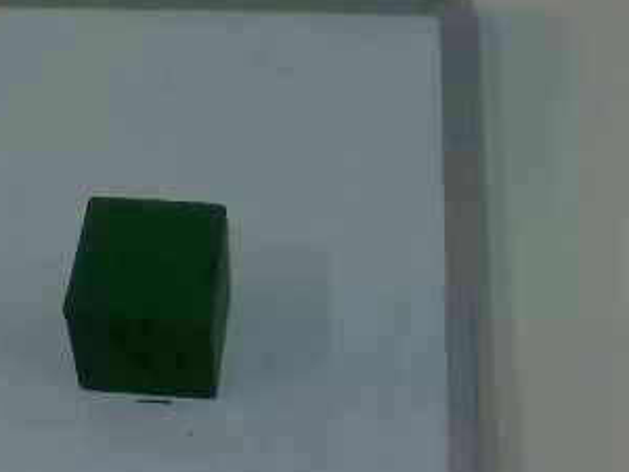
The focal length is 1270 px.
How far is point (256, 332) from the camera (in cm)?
46.3
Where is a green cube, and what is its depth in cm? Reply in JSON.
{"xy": [147, 292], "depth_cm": 41.3}
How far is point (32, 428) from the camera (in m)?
0.442
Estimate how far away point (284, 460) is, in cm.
42.8
